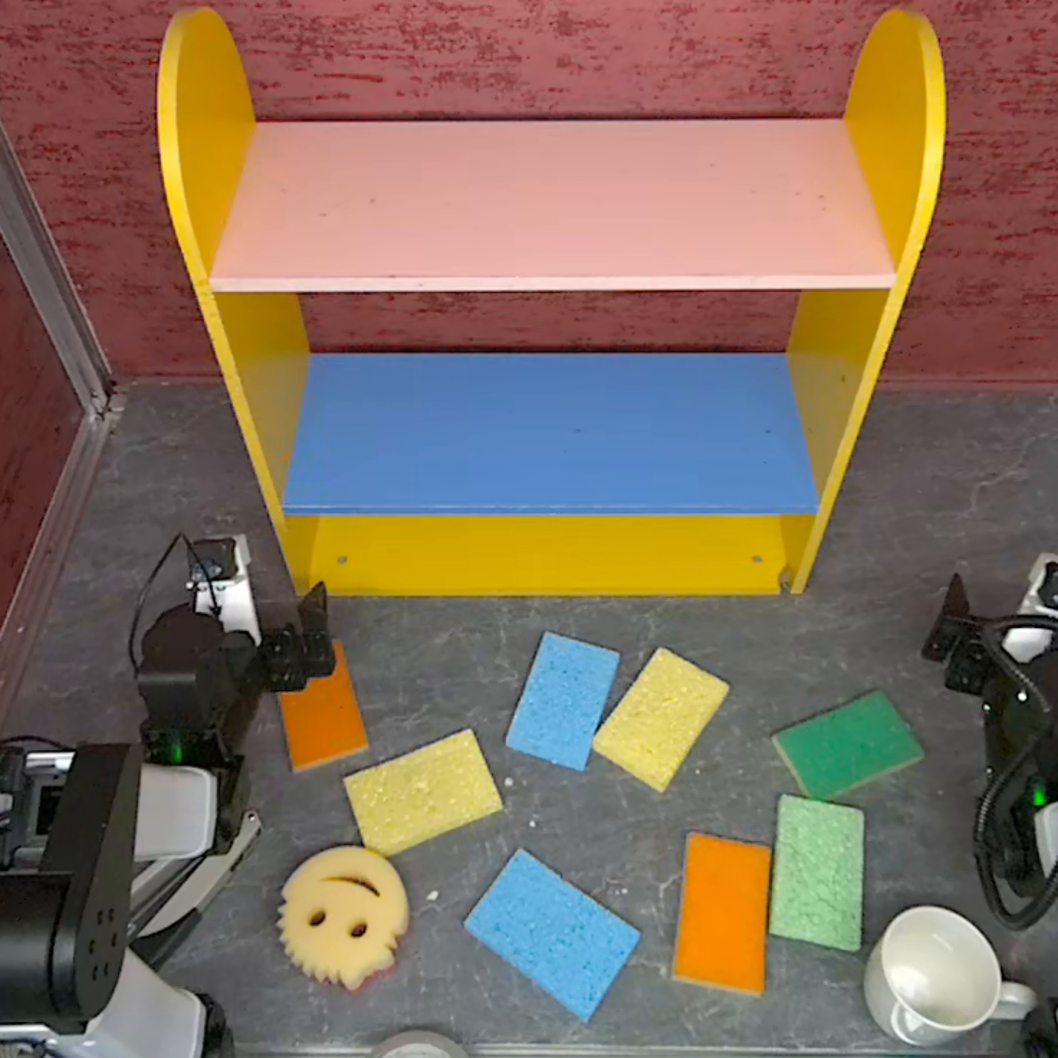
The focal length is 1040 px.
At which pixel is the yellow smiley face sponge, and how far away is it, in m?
(350, 896), 0.827 m
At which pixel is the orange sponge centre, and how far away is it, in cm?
(723, 899), 85.0 cm
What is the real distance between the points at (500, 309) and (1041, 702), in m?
0.716
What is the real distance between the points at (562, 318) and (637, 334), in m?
0.091
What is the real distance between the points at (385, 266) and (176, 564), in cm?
48.7
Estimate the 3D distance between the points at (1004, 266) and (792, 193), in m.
0.461
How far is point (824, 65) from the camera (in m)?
0.955
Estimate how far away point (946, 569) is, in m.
1.081
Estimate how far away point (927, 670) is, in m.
1.005
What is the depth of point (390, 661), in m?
0.999
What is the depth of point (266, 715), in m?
0.959
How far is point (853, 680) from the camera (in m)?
0.994
